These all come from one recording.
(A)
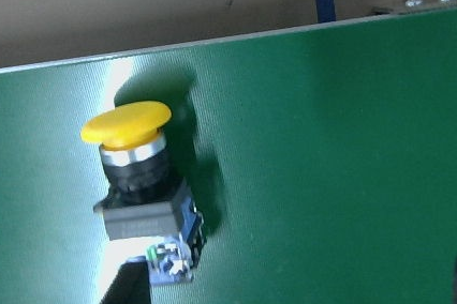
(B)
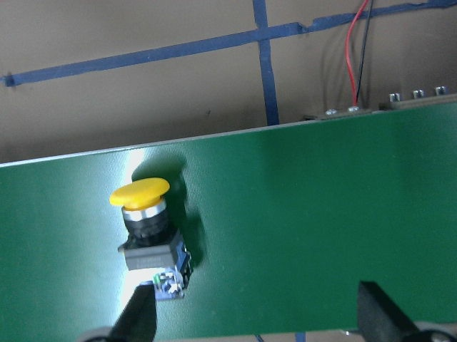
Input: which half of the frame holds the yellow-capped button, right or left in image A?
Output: left
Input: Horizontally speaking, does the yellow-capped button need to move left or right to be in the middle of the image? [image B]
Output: right
